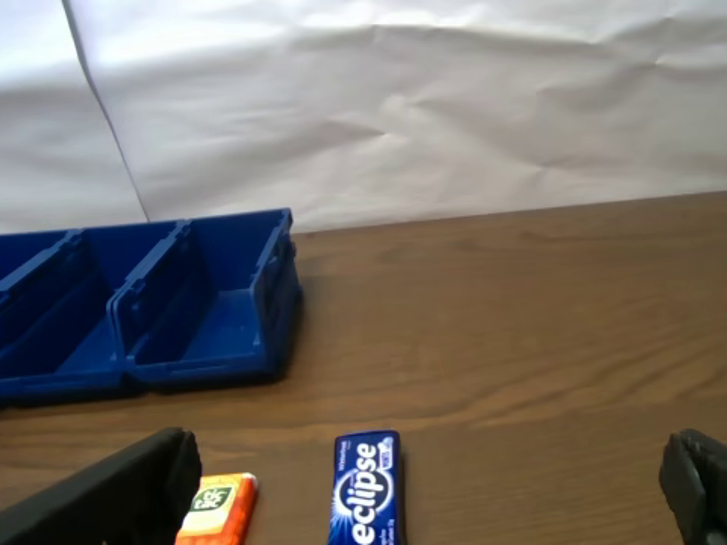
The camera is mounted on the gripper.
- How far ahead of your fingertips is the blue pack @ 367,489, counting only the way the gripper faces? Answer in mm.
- ~104 mm
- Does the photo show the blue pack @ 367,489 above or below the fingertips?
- below
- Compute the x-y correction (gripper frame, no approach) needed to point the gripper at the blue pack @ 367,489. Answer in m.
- left: 0.039 m, then down: 0.150 m
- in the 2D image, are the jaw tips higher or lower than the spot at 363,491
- higher
